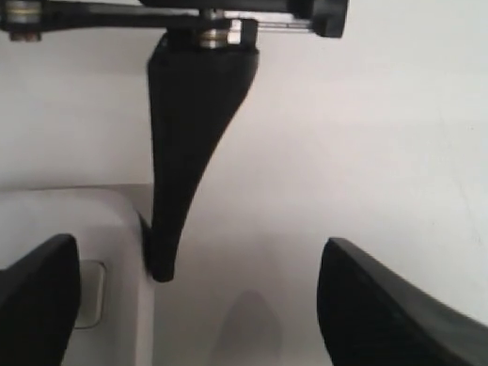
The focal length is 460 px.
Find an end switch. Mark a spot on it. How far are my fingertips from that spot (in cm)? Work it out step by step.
Where the fingertips would meet: at (199, 291), depth ≈ 12.0 cm
End switch: at (92, 294), depth ≈ 12.8 cm
Forward = object depth − fingertip depth = 12.8 − 12.0 = 0.8 cm
Right of the fingertips ≈ -2.9 cm
Down from the fingertips ≈ 0.3 cm
Distance = √(forward² + right² + down²) = √(0.8² + (-2.9)² + 0.3²) = 3.0 cm
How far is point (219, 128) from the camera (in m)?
0.110
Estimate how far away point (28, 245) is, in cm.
13.6
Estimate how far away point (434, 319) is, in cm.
7.8
